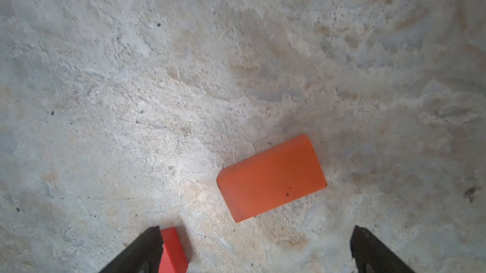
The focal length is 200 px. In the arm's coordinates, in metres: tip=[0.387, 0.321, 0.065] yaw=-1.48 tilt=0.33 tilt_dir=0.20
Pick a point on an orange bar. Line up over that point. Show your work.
Orange bar: pixel (271, 177)
Going straight down, the gripper lands at: (254, 206)
Offset right in the picture ≈ 0.011 m
Offset up in the picture ≈ 0.017 m
Picture right, in the arm's axes = (cos(yaw), sin(yaw)) = (cos(-1.48), sin(-1.48)) = (0.091, -0.996)
Picture up, in the arm's axes = (-sin(yaw), cos(yaw)) = (0.996, 0.091)
Move = offset right × picture right + offset up × picture up = 0.011 × (0.091, -0.996) + 0.017 × (0.996, 0.091) = (0.018, -0.009) m
Target = tip + move = (0.387, 0.321) + (0.018, -0.009) = (0.405, 0.312) m
Distance to move = √(0.018² + (-0.009)²) = 0.02012 m
Lined up before the move (within 0.02 m)? 0.02012 ≥ 0.02, so no
